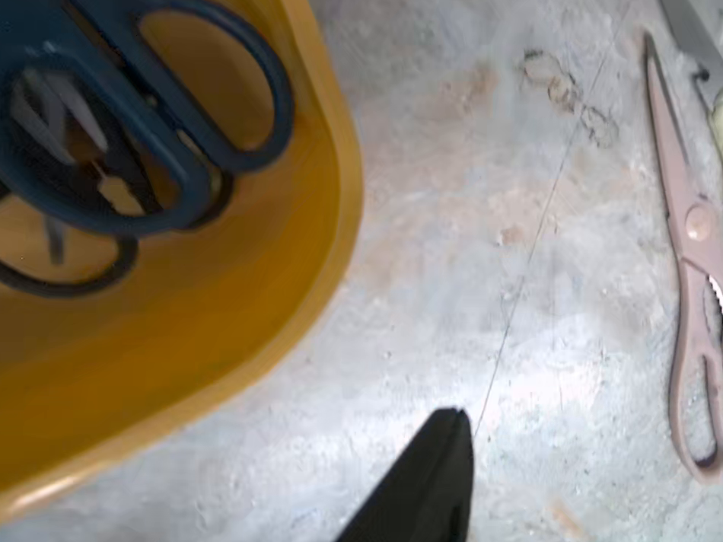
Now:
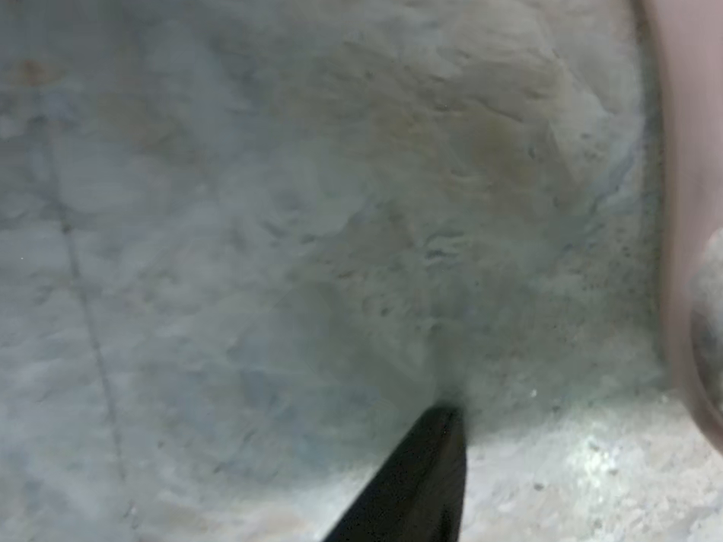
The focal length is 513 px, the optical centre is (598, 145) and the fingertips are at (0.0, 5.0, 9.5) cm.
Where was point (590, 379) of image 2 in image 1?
[643, 424]
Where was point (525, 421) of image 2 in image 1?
[617, 442]
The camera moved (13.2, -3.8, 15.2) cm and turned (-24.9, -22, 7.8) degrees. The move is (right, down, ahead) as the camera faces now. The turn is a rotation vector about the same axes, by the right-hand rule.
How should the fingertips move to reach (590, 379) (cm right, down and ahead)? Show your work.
Match in image 1: (643, 424)
Lens distortion: small
With the camera's turn undone = (643, 424) rotated by (24.9, 22, -7.8) degrees = (866, 170)
Parallax in x = 866 - 590 = 276 px
Pixels from centre = 866 - 598 = 268 px
Depth = (focal length · move right - pixels from centre · move ahead) / parallax = (513 · 13.2 - 268 · 15.2) / 276 = (6771.6 - 4073.6) / 276 = 2698 / 276 = 9.8 cm
Right of the camera ≈ -0.1 cm
Down from the camera ≈ 4.2 cm
From the fingertips = (right, down, depth) - fingertips = (-0.1, 4.2, 9.8) - (0.0, 5.0, 9.5) = (-0.1, -0.8, 0.3) cm
Between the fingers? maybe
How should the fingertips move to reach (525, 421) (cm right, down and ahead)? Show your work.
Match in image 1: (617, 442)
Lens distortion: small
With the camera's turn undone = (617, 442) rotated by (24.9, 22, -7.8) degrees = (838, 186)
Parallax in x = 838 - 525 = 313 px
Pixels from centre = 838 - 598 = 240 px
Depth = (focal length · move right - pixels from centre · move ahead) / parallax = (513 · 13.2 - 240 · 15.2) / 313 = (6771.6 - 3648) / 313 = 3123.6 / 313 = 10.0 cm
Right of the camera ≈ -1.4 cm
Down from the camera ≈ 5.0 cm
From the fingertips = (right, down, depth) - fingertips = (-1.4, 5.0, 10.0) - (0.0, 5.0, 9.5) = (-1.4, 0.0, 0.5) cm
Between the fingers? yes
